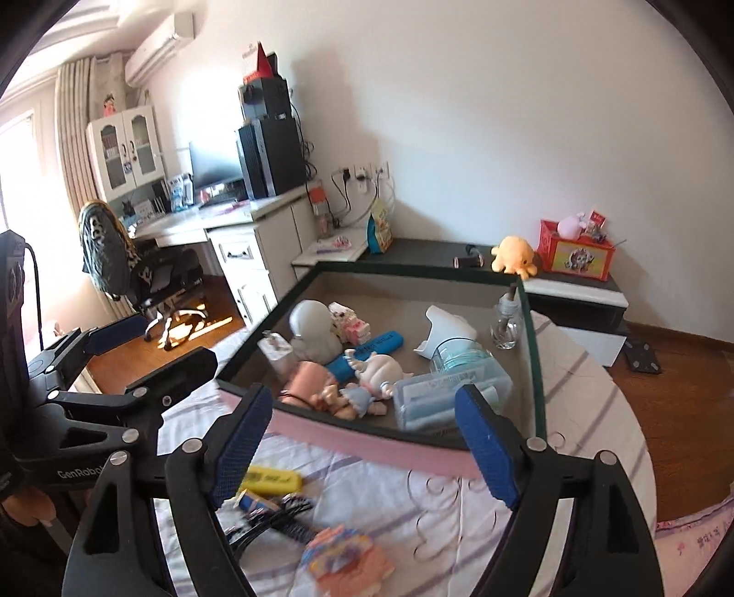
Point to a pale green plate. not visible
I'd like the distance from the camera to pixel (210,228). Report lengths in centimetres. 110.6 centimeters
Can the camera see the charger right now? yep
Camera distance of pixel (162,329), in centimetres? 173.5 centimeters
Tell me how far into the scene the doll at (371,376) sits, measured from the camera. Report lengths in centimetres. 24.4 centimeters
